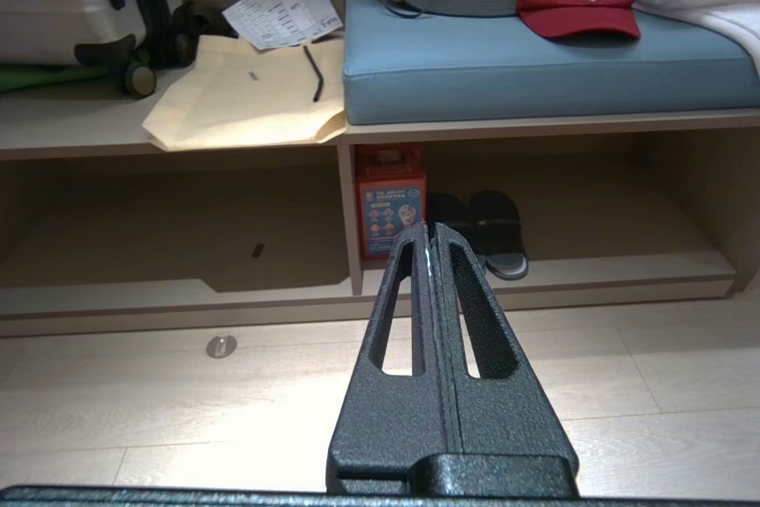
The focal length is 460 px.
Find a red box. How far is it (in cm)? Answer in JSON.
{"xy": [389, 163], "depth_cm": 91.5}
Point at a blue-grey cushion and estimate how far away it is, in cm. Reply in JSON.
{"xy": [435, 67], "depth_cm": 66.3}
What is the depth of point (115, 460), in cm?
75.3
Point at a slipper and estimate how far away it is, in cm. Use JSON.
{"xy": [492, 208], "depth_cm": 105.8}
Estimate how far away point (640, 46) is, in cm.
68.3
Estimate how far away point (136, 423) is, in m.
0.799
